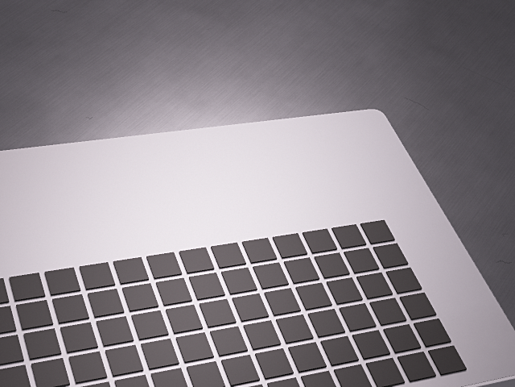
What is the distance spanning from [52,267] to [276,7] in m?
0.311

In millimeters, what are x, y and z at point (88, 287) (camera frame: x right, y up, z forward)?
(-91, -50, 599)

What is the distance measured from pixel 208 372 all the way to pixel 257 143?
0.180 m

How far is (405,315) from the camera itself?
62.5 centimetres

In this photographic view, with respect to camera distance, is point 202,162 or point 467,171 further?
point 467,171

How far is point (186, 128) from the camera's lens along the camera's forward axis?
71.9 centimetres

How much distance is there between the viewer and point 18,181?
25.42 inches

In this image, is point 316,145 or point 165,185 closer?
point 165,185

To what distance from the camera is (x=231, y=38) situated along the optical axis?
793 mm

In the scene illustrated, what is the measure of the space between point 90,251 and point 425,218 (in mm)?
206

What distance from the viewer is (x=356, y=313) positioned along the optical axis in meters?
0.619

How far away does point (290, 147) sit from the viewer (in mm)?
706

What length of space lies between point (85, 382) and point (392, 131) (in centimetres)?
28.2

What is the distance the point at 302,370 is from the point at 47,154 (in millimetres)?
204

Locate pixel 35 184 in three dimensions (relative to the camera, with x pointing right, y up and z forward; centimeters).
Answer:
(-12.9, 0.5, 64.6)

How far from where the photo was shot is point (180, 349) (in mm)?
581

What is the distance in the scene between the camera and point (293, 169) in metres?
0.692

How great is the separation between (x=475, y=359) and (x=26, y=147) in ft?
0.969

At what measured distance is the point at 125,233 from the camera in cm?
63.2

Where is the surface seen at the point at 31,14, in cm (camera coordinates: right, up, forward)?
(-15.6, 12.3, 77.3)
